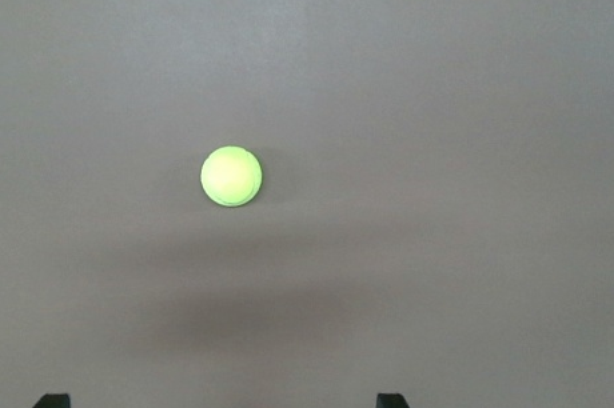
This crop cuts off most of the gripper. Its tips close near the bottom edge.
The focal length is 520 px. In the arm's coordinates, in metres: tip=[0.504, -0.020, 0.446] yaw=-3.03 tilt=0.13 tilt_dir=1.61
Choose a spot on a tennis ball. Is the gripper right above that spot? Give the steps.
Tennis ball: at (230, 176)
Spot straight below the gripper: (251, 184)
Gap right in the picture ≈ -0.021 m
Gap up in the picture ≈ 0.009 m
Picture right, in the arm's axes = (cos(yaw), sin(yaw)) = (cos(-3.03), sin(-3.03)) = (-0.994, -0.111)
Picture up, in the arm's axes = (-sin(yaw), cos(yaw)) = (0.111, -0.994)
Move = gap right × picture right + gap up × picture up = -0.021 × (-0.994, -0.111) + 0.009 × (0.111, -0.994) = (0.022, -0.007) m
Goal = tip + move = (0.504, -0.020) + (0.022, -0.007) = (0.526, -0.027) m
Distance to move = √(0.022² + (-0.007)²) = 0.023 m
Lined up (within 0.02 m)? 0.023 ≥ 0.02, so no
